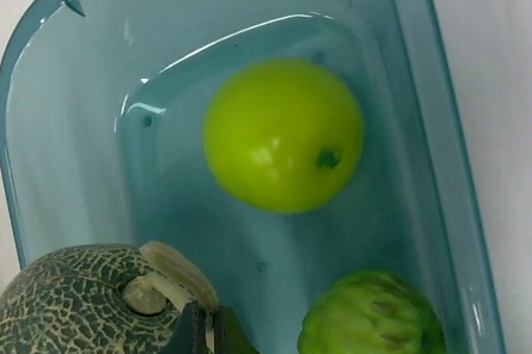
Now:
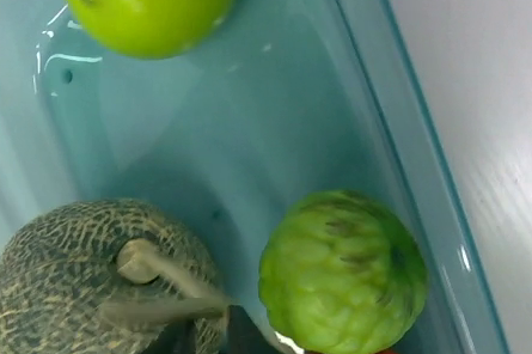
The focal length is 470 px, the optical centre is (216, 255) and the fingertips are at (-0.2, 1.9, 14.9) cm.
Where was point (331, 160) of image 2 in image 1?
[375, 244]
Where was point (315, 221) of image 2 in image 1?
[364, 297]
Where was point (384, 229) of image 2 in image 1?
[420, 317]
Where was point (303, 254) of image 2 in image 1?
[348, 323]
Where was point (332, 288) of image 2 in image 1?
out of view
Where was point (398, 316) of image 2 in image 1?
out of view
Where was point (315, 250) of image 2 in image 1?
[359, 322]
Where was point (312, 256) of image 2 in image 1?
[356, 327]
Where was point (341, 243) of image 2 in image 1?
[382, 321]
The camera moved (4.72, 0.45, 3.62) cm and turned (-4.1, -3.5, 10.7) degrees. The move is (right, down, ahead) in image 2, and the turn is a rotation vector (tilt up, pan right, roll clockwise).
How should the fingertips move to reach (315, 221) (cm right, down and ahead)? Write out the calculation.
In image 1: (364, 297)
Lens distortion: small
Without the rotation = (364, 297) rotated by (4.1, 3.5, -10.7) degrees = (398, 233)
Parallax in x = 398 - 315 = 83 px
Pixels from centre = 398 - 216 = 182 px
Depth = (focal length * move right - pixels from centre * move ahead) / parallax = (470 * 4.72 - 182 * 3.62) / 83 = (2218.4 - 658.84) / 83 = 1559.56 / 83 = 18.8 cm
Right of the camera = (x - centre x) * depth / focal length = (315 - 216) * 18.8 / 470 = 4.0 cm
Down from the camera = (y - centre y) * depth / focal length = (221 - 255) * 18.8 / 470 = -1.4 cm
Offset = (right, down, depth) - fingertips = (4.0, -1.4, 18.8) - (-0.2, 1.9, 14.9) = (4.2, -3.3, 3.9) cm
If I closed now, would that point be between the fingertips? no
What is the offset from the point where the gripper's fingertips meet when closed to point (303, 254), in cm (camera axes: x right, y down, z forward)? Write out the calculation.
In image 1: (348, 323)
Lens distortion: small
Without the rotation = (348, 323) rotated by (4.1, 3.5, -10.7) degrees = (386, 261)
Parallax in x = 386 - 303 = 83 px
Pixels from centre = 386 - 216 = 170 px
Depth = (focal length * move right - pixels from centre * move ahead) / parallax = (470 * 4.72 - 170 * 3.62) / 83 = (2218.4 - 615.4) / 83 = 1603 / 83 = 19.3 cm
Right of the camera = (x - centre x) * depth / focal length = (303 - 216) * 19.3 / 470 = 3.6 cm
Down from the camera = (y - centre y) * depth / focal length = (254 - 255) * 19.3 / 470 = 0.0 cm
Offset = (right, down, depth) - fingertips = (3.6, 0.0, 19.3) - (-0.2, 1.9, 14.9) = (3.8, -1.9, 4.4) cm
If I closed now, would that point be between the fingertips? no
